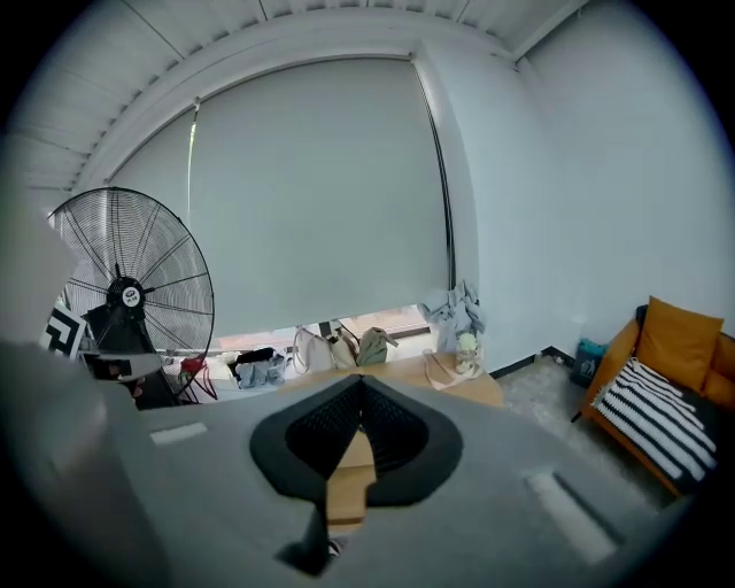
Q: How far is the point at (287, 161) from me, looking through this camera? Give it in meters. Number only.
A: 0.845
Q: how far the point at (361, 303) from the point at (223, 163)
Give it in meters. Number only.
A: 1.301
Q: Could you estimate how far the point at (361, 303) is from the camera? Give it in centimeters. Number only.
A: 109.0
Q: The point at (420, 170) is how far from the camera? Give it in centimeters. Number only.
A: 95.0
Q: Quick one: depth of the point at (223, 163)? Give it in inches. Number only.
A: 30.8
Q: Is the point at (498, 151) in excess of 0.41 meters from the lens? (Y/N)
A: Y
